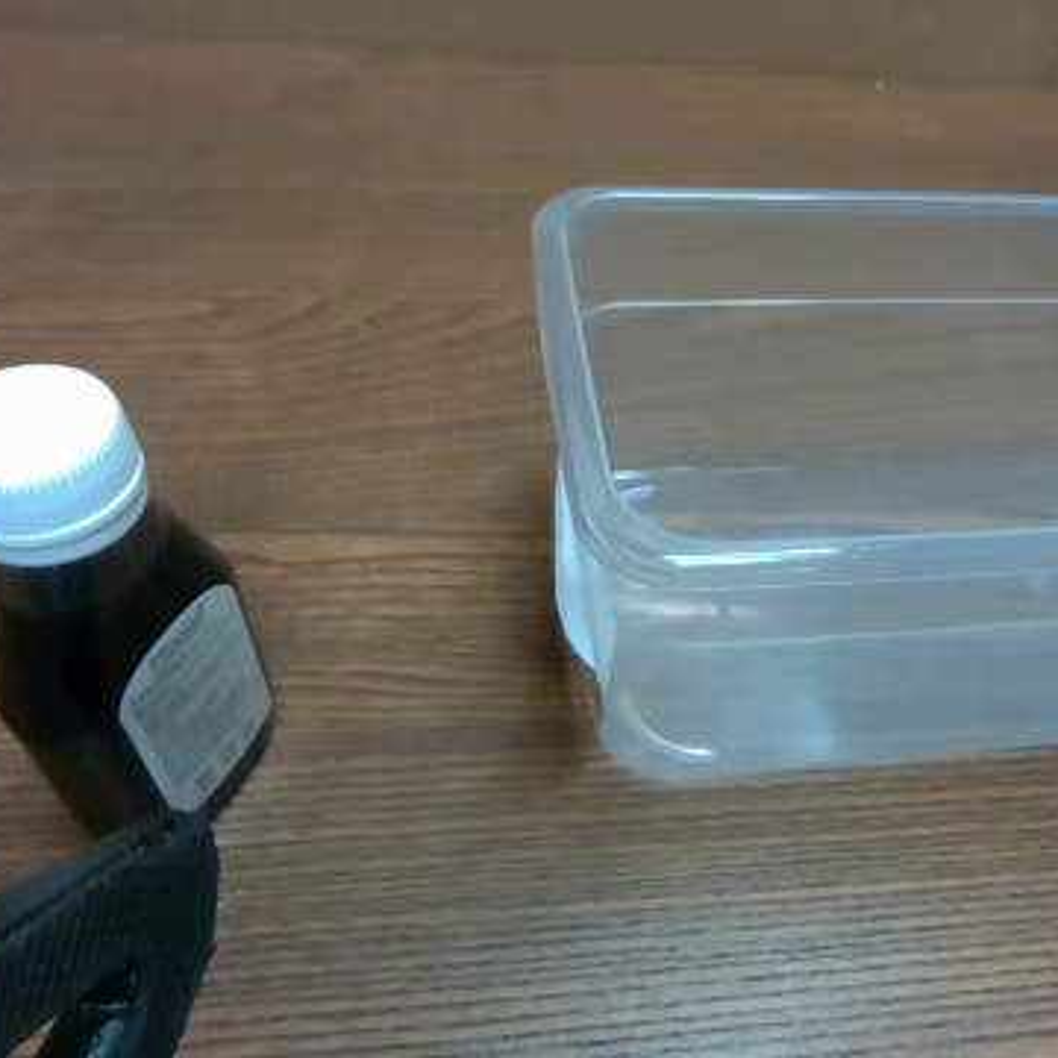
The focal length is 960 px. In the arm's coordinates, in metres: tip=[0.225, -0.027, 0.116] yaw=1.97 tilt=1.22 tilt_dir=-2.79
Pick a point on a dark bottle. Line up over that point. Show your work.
Dark bottle: at (124, 674)
Going straight down, the gripper lands: below the image
Error right in the image ≈ -0.093 m
Error up in the image ≈ 0.061 m
Image right, in the arm's axes = (cos(yaw), sin(yaw)) = (cos(1.97), sin(1.97)) = (-0.389, 0.921)
Image up, in the arm's axes = (-sin(yaw), cos(yaw)) = (-0.921, -0.389)
Move = error right * image right + error up * image up = -0.093 * (-0.389, 0.921) + 0.061 * (-0.921, -0.389) = (-0.020, -0.109) m
Goal = tip + move = (0.225, -0.027) + (-0.020, -0.109) = (0.205, -0.136) m
Length of the move = sqrt((-0.020)^2 + (-0.109)^2) = 0.111 m
Lined up to begin with (within 0.02 m)? 0.111 >= 0.02, so no
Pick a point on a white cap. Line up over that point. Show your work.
White cap: at (33, 468)
Going straight down, the gripper lands: below the image
Error right in the image ≈ -0.096 m
Error up in the image ≈ 0.066 m
Image right, in the arm's axes = (cos(yaw), sin(yaw)) = (cos(1.97), sin(1.97)) = (-0.389, 0.921)
Image up, in the arm's axes = (-sin(yaw), cos(yaw)) = (-0.921, -0.389)
Move = error right * image right + error up * image up = -0.096 * (-0.389, 0.921) + 0.066 * (-0.921, -0.389) = (-0.023, -0.114) m
Goal = tip + move = (0.225, -0.027) + (-0.023, -0.114) = (0.202, -0.141) m
Length of the move = sqrt((-0.023)^2 + (-0.114)^2) = 0.116 m
Lined up to begin with (within 0.02 m)? 0.116 >= 0.02, so no
